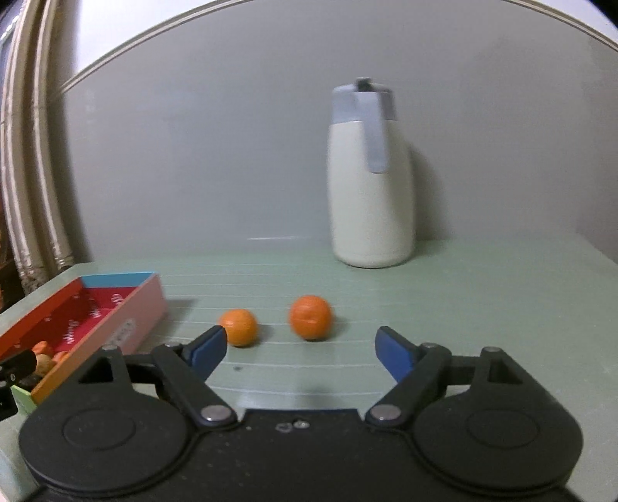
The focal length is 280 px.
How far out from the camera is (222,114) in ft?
1.598

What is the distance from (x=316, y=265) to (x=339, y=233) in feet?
0.208

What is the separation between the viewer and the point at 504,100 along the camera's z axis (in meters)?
0.373

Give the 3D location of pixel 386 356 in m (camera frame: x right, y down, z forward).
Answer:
(0.037, 0.041, 0.119)

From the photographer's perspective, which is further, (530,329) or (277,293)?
(277,293)

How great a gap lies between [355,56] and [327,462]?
55.0 centimetres

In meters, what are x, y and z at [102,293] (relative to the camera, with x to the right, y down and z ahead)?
(-0.301, 0.045, 0.357)

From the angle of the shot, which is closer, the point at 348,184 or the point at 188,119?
the point at 348,184

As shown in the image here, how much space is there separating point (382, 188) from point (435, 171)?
0.573 ft

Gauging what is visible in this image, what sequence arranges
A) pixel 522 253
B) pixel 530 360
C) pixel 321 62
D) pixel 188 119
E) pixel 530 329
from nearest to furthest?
pixel 530 360, pixel 530 329, pixel 522 253, pixel 321 62, pixel 188 119

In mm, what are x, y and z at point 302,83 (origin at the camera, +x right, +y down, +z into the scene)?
(1, -323, 442)

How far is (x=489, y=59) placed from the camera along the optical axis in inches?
13.72

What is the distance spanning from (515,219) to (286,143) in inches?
18.37

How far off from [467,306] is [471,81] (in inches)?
16.11

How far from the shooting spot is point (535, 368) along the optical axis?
17.5 centimetres

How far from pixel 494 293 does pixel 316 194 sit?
0.343 metres

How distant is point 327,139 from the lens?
47.3 centimetres

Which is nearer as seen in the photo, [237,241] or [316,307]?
[316,307]

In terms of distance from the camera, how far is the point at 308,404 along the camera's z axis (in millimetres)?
199

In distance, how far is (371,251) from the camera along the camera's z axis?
1.300 ft

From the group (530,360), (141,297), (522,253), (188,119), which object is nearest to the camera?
(530,360)

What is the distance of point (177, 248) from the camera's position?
2.003ft

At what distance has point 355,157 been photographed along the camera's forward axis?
0.354m
